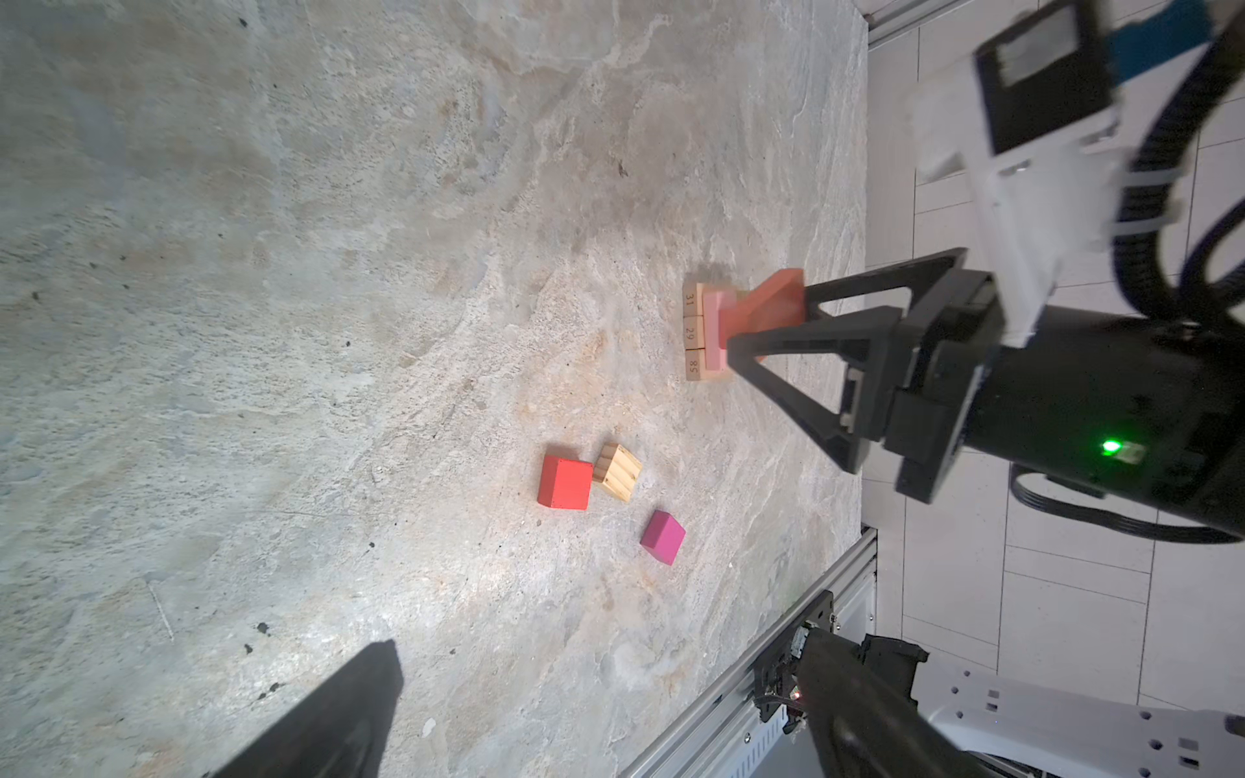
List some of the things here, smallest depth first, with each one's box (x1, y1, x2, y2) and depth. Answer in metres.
red cube: [538, 455, 594, 510], 0.276 m
wooden block: [593, 443, 642, 502], 0.306 m
pink block: [641, 510, 686, 565], 0.348 m
wooden block: [683, 316, 705, 349], 0.372 m
wooden block: [682, 281, 705, 316], 0.373 m
wooden block: [685, 349, 705, 381], 0.374 m
pink block: [702, 289, 737, 372], 0.381 m

